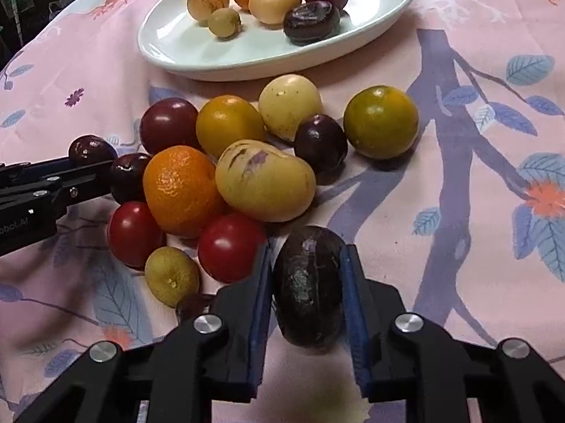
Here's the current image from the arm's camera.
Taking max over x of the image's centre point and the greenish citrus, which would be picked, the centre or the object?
the object
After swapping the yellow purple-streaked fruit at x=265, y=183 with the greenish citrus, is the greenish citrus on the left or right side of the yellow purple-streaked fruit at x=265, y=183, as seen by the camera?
left
